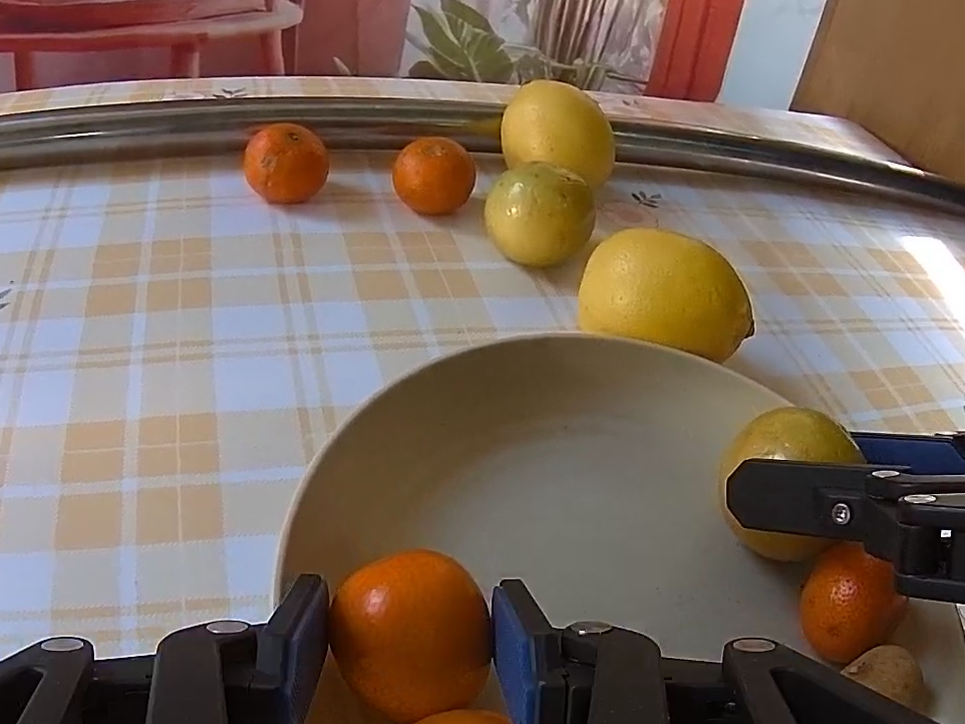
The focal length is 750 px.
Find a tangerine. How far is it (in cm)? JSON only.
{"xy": [410, 627], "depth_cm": 13.5}
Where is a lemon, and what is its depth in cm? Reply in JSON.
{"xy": [550, 119], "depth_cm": 32.4}
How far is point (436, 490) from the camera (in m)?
0.211
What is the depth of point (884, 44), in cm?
55.7
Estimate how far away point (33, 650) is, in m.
0.088
